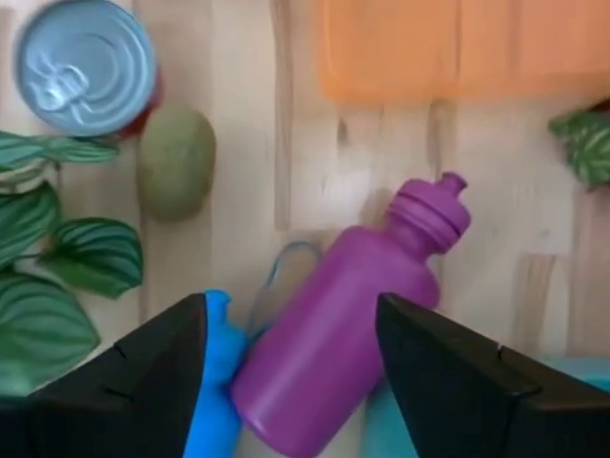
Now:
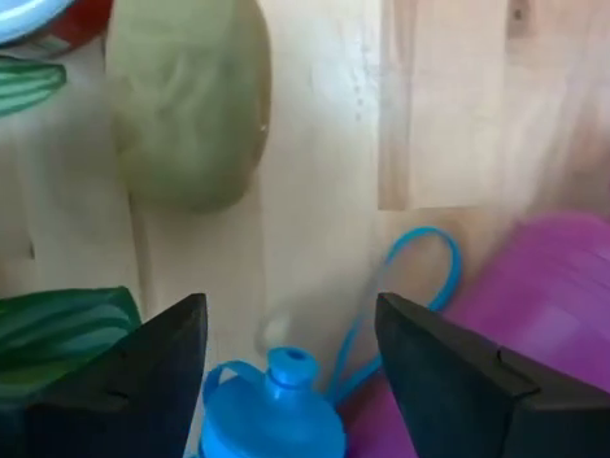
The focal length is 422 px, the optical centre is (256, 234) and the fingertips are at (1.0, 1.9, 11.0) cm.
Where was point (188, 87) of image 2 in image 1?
[174, 158]
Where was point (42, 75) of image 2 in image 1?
[110, 150]
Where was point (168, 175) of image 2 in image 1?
[162, 196]
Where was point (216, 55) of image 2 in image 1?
[187, 144]
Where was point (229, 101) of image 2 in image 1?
[192, 166]
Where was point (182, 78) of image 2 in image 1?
[172, 154]
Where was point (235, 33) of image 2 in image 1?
[196, 135]
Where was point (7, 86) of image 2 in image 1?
[94, 153]
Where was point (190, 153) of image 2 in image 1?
[173, 186]
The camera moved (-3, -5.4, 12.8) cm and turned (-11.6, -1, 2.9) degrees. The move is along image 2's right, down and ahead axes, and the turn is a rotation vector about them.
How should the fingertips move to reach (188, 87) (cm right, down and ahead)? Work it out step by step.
In image 1: (174, 158)
Lens distortion: small, but the shift is too small to rely on once the turn is undone
Estimated depth ≈ 10.3 cm
Right of the camera = (x − centre x) × depth ÷ focal length = (188 − 256) × 10.3 ÷ 422 = -1.7 cm
Down from the camera = (y − centre y) × depth ÷ focal length = (87 − 234) × 10.3 ÷ 422 = -3.6 cm
From the fingertips = (right, down, depth) − fingertips = (-1.7, -3.6, 10.3) − (1.0, 1.9, 11.0) = (-2.7, -5.5, -0.7) cm
Would the fingertips close on that exact spot? no
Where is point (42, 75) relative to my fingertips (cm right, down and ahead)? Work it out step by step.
In image 1: (110, 150)
Lens distortion: small
Corrected for the turn = (110, 150) rotated by (11.6, 1, -2.9) degrees = (103, 65)
Parallax in x = 103 − 42 = 61 px
Pixels from centre = 103 − 256 = -153 px
Depth = (focal length × move right − pixels from centre × move ahead) ÷ parallax = (422 × (-3) − (-153) × 12.8) ÷ 61 = (-1266 − (-1958.4)) ÷ 61 = 692.4 ÷ 61 = 11.4 cm
Right of the camera = (x − centre x) × depth ÷ focal length = (42 − 256) × 11.4 ÷ 422 = -5.8 cm
Down from the camera = (y − centre y) × depth ÷ focal length = (75 − 234) × 11.4 ÷ 422 = -4.3 cm
From the fingertips = (right, down, depth) − fingertips = (-5.8, -4.3, 11.4) − (1.0, 1.9, 11.0) = (-6.8, -6.2, 0.4) cm
Would the fingertips close on that exact spot? no
